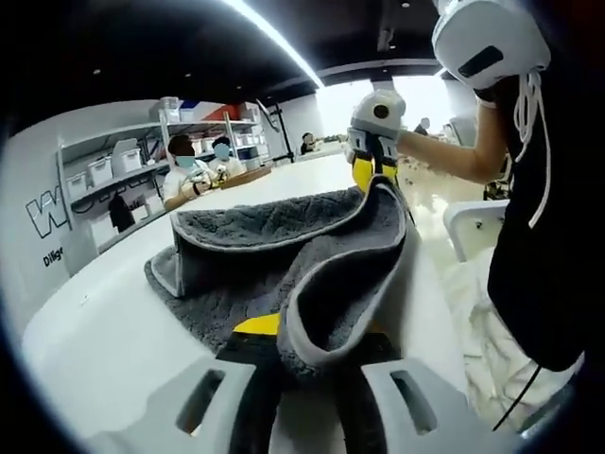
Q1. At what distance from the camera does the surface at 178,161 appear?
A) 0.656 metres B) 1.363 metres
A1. B

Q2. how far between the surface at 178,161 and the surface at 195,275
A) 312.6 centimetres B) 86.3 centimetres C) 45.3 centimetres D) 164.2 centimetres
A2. D

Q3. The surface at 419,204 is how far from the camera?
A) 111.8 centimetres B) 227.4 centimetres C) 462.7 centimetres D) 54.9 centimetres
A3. B

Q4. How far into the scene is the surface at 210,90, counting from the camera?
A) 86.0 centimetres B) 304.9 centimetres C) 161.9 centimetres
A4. B

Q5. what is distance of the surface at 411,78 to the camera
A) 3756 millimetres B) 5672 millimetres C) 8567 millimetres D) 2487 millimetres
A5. A

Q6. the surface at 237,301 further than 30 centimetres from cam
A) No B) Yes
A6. A

